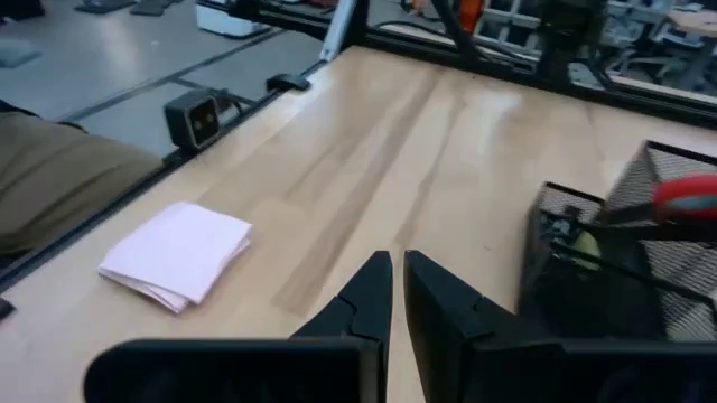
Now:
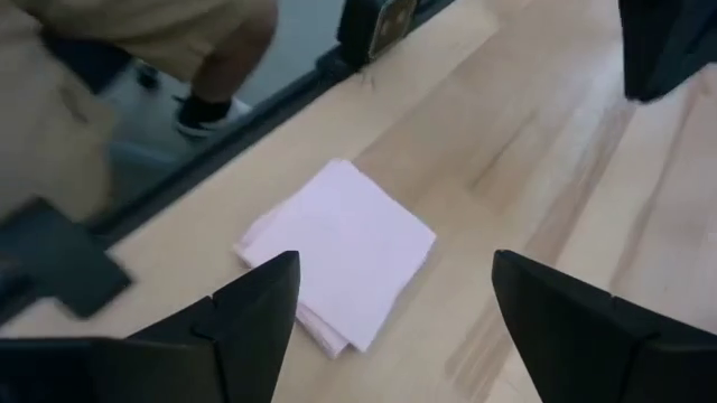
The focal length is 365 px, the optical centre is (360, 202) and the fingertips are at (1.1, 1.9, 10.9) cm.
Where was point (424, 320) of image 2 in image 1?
[253, 276]
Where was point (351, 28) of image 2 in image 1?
[177, 133]
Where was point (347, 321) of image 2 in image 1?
[182, 283]
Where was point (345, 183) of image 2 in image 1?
[181, 211]
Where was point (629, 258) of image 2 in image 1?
[418, 208]
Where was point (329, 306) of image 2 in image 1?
[167, 278]
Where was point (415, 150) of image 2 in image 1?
[240, 188]
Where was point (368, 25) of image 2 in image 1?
[183, 126]
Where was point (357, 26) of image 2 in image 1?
[179, 129]
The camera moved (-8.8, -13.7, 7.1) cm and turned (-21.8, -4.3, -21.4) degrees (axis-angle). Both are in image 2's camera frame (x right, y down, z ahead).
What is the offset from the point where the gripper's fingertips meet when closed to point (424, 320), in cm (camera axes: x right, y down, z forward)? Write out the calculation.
Same point in image 1: (253, 276)
Lens distortion: small
Without the rotation = (253, 276) rotated by (21.8, 4.3, 21.4) degrees = (287, 99)
Shift in y = 99 - 320 = -221 px
Pixels from centre = 99 - 202 = -103 px
Depth = (focal length × move down - pixels from centre × move ahead) / shift = (365 × (-13.7) - (-103) × 7.1) / (-221) = (-5000.5 - (-731.3)) / (-221) = -4269.2 / (-221) = 19.3 cm
Right of the camera = (x - centre x) × depth / focal length = (424 - 360) × 19.3 / 365 = 3.4 cm
Down from the camera = (y - centre y) × depth / focal length = (320 - 202) × 19.3 / 365 = 6.2 cm
From the fingertips = (right, down, depth) - fingertips = (3.4, 6.2, 19.3) - (1.1, 1.9, 10.9) = (2.3, 4.3, 8.4) cm
Between the fingers? no
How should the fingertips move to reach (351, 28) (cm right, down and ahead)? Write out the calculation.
Same point in image 1: (177, 133)
Lens distortion: small
Without the rotation = (177, 133) rotated by (21.8, 4.3, 21.4) degrees = (249, -95)
Shift in y = -95 - 28 = -123 px
Pixels from centre = -95 - 202 = -297 px
Depth = (focal length × move down - pixels from centre × move ahead) / shift = (365 × (-13.7) - (-297) × 7.1) / (-123) = (-5000.5 - (-2108.7)) / (-123) = -2891.8 / (-123) = 23.5 cm
Right of the camera = (x - centre x) × depth / focal length = (351 - 360) × 23.5 / 365 = -0.6 cm
Down from the camera = (y - centre y) × depth / focal length = (28 - 202) × 23.5 / 365 = -11.2 cm
From the fingertips = (right, down, depth) - fingertips = (-0.6, -11.2, 23.5) - (1.1, 1.9, 10.9) = (-1.7, -13.1, 12.6) cm
Between the fingers? no
